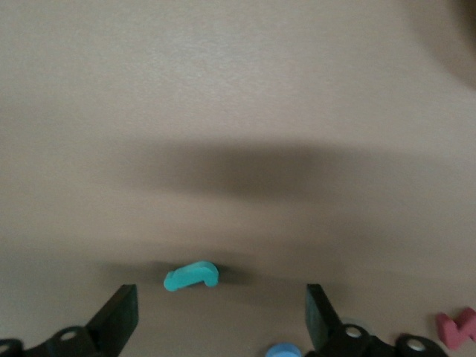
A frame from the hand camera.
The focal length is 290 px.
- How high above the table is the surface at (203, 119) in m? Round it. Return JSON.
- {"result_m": 0.00}
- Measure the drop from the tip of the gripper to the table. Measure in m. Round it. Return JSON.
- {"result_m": 0.02}
